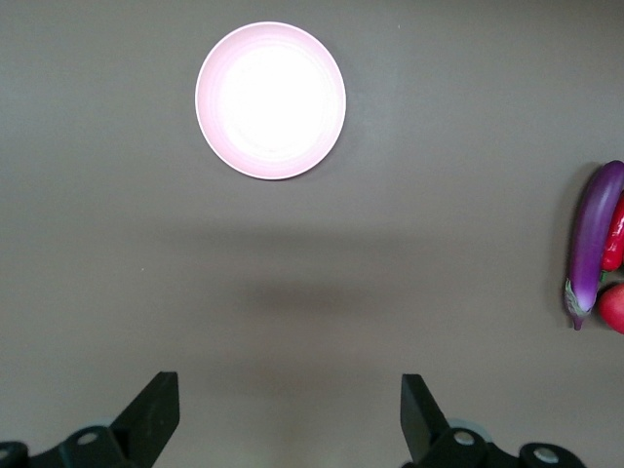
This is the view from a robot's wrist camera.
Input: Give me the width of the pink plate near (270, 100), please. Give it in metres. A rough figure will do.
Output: Approximately 0.20 m.
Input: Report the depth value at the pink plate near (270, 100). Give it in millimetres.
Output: Approximately 507 mm.
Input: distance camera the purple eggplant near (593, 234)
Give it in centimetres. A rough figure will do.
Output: Approximately 52 cm.
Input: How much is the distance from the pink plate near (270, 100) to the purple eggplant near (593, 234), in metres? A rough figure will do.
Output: Approximately 0.48 m.
